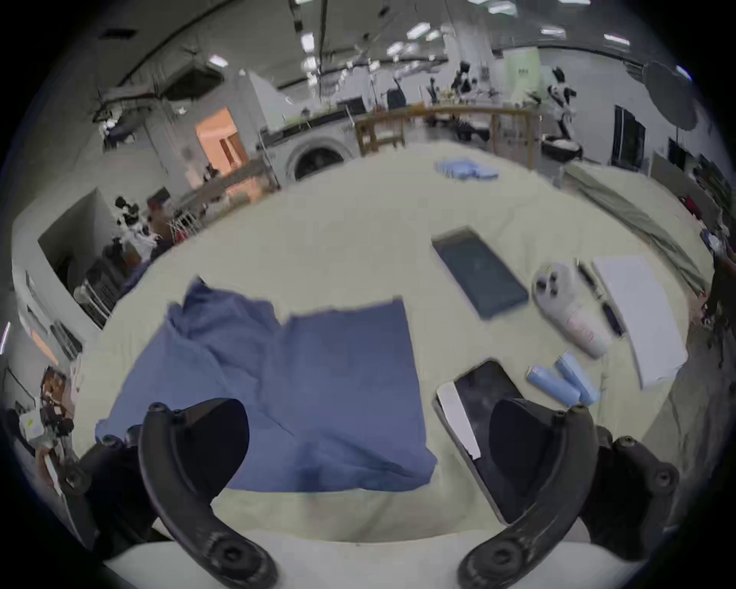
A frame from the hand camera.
<question>The spot at column 469, row 281: how much farther than the spot at column 513, row 392?</question>
<answer>Roughly 11.1 centimeters farther from the camera.</answer>
<question>Camera distance of the spot at column 408, row 222?</question>
<answer>The depth is 40.9 centimeters.</answer>
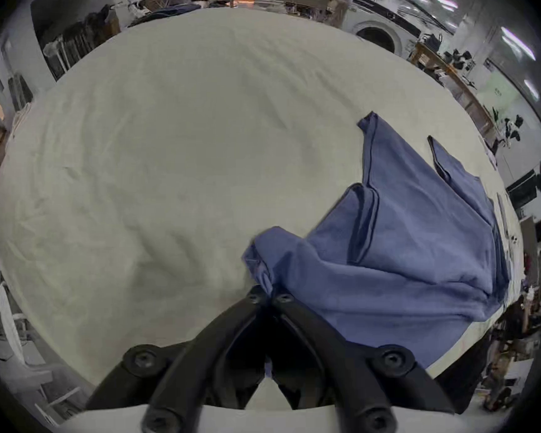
<question>The spot at column 290, row 63: how much farther than the spot at column 232, row 186?</question>
<answer>Roughly 7.4 centimeters farther from the camera.</answer>
<question>Camera distance of the spot at column 360, row 161?</question>
<answer>The depth is 17.4 centimeters.</answer>
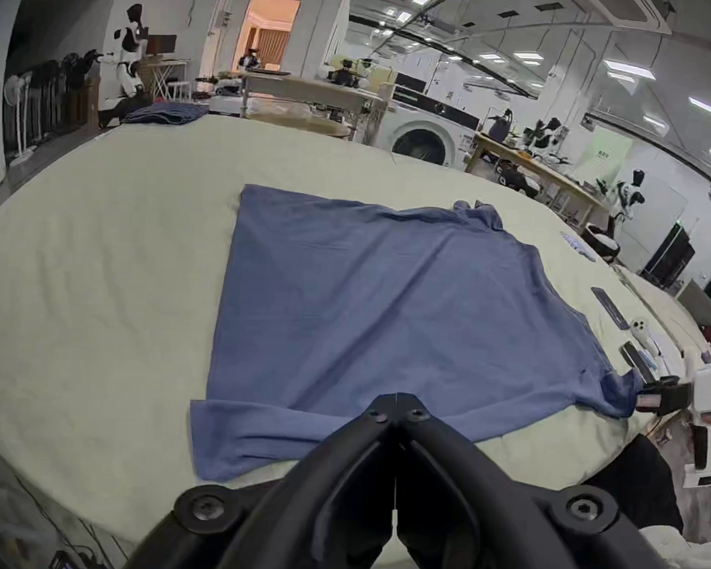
<question>The spot at column 356, row 125: how much farther than the spot at column 588, row 300?</question>
<answer>Roughly 109.9 centimeters farther from the camera.</answer>
<question>Camera distance of the spot at column 464, row 231?</question>
<answer>The depth is 58.5 centimeters.</answer>
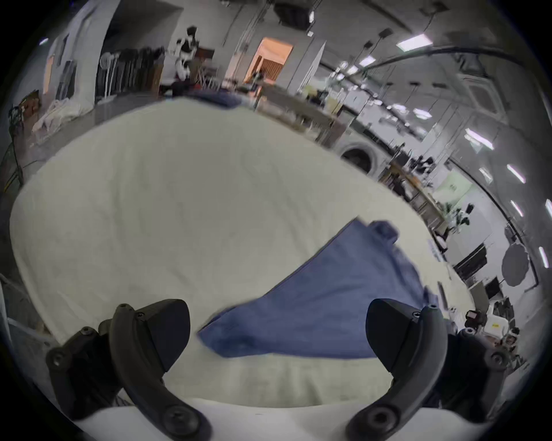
<question>Camera distance of the spot at column 391, row 237?</question>
<answer>The depth is 50.6 centimeters.</answer>
